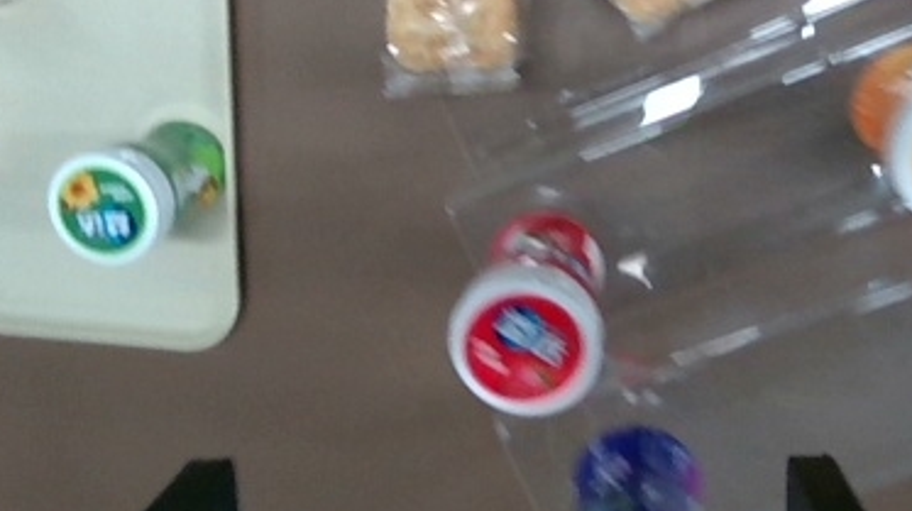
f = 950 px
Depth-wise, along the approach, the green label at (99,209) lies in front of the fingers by 285 mm.
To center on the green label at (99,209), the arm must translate left.
